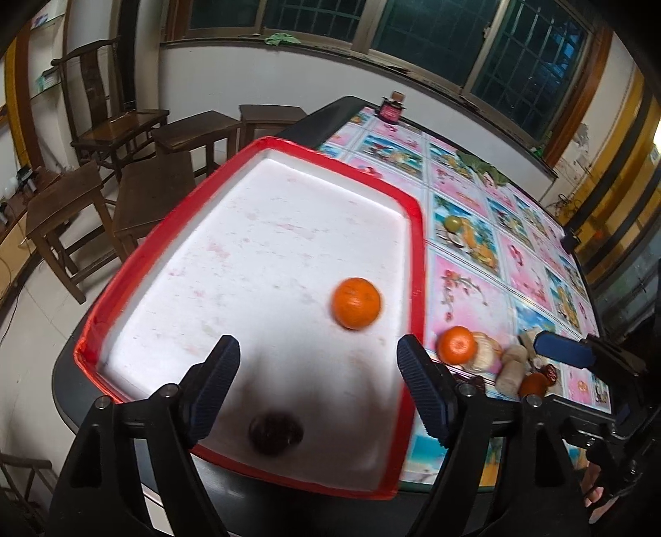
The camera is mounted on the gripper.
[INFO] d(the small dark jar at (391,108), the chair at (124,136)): 110 cm
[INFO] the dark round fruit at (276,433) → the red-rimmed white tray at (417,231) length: 23 cm
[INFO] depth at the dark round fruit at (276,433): 13 cm
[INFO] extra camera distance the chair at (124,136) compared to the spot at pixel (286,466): 66 cm
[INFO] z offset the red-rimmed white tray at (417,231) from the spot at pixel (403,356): 15 cm
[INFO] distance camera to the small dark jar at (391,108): 54 cm
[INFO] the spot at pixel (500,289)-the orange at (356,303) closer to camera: the orange at (356,303)
